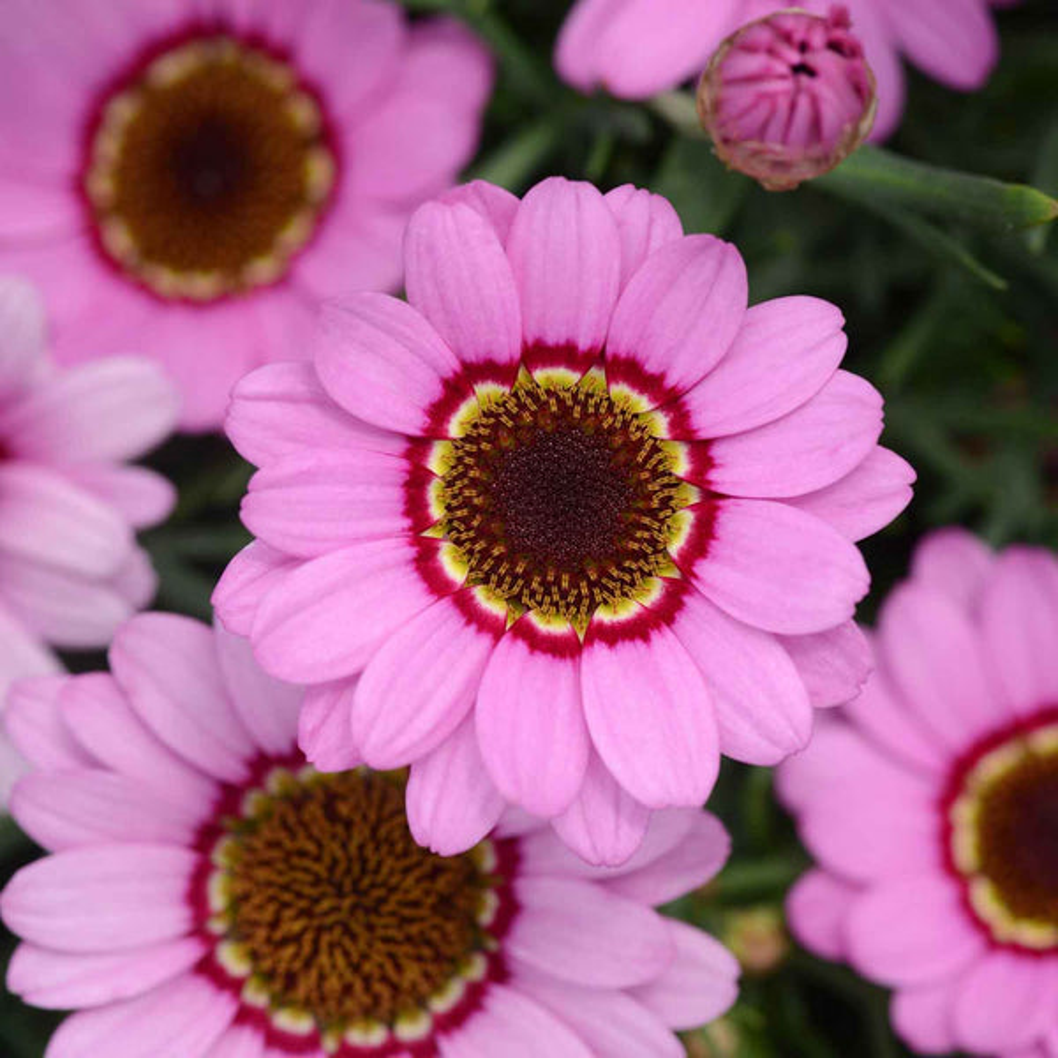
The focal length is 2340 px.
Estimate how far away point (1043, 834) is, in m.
0.23
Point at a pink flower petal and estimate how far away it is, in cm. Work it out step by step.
Position in the image: (97, 974)
Edges: (7, 984), (201, 956)
Size in the image = sqrt((201 - 7)^2 + (984 - 956)^2) = 196 px
True size: about 1.6 cm
Depth = focal length * true size / size in the image = 2340 * 1.6 / 196 = 19.1 cm
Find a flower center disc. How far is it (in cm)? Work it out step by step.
Position in the image: (348, 907)
Edges: (228, 829), (464, 981)
Size in the image = sqrt((464 - 228)^2 + (981 - 829)^2) = 281 px
True size: about 2.4 cm
Depth = focal length * true size / size in the image = 2340 * 2.4 / 281 = 20.0 cm
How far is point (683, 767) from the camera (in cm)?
16.6
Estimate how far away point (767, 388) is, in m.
0.17
